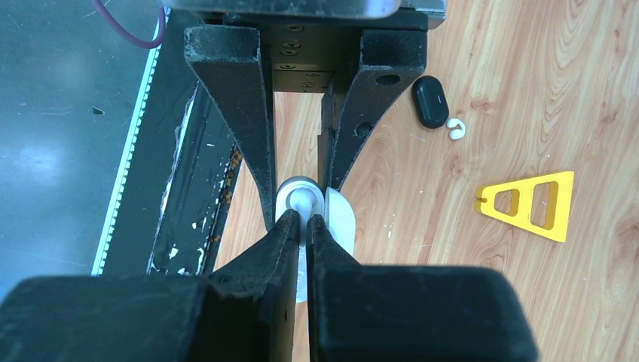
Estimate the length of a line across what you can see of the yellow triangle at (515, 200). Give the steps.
True size ~ 12.9 cm
Endpoints: (475, 195), (569, 207)
Apparent size = sqrt((569 - 475)**2 + (207 - 195)**2) = 95 px
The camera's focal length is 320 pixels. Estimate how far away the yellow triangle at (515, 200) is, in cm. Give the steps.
Depth = focal length * true size / apparent size = 320 * 12.9 / 95 = 43.5 cm
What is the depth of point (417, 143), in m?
0.424
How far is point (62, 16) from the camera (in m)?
0.386
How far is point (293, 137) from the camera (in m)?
0.414
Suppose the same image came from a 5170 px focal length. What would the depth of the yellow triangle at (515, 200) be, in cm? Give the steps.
Depth = focal length * true size / apparent size = 5170 * 12.9 / 95 = 702.0 cm
